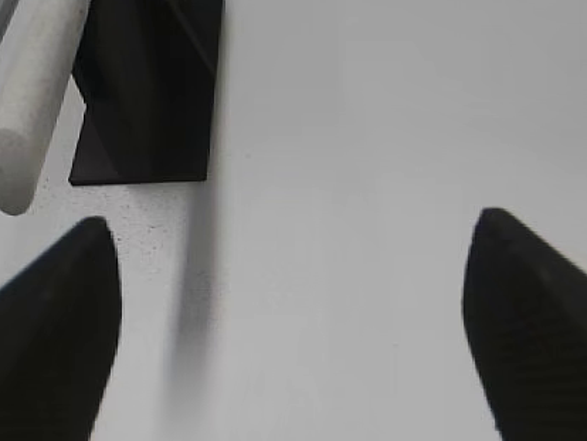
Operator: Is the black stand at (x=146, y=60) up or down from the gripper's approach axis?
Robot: down
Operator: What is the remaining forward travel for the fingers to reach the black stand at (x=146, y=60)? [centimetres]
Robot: 26.8
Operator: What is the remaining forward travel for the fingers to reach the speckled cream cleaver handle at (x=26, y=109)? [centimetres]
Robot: 12.6
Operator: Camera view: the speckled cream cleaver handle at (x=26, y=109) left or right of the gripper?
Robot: left
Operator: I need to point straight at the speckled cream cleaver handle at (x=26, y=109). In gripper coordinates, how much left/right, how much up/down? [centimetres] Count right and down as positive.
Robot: (-9.1, 2.4)
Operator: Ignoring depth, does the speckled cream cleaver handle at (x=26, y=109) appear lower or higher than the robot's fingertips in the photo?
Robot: higher
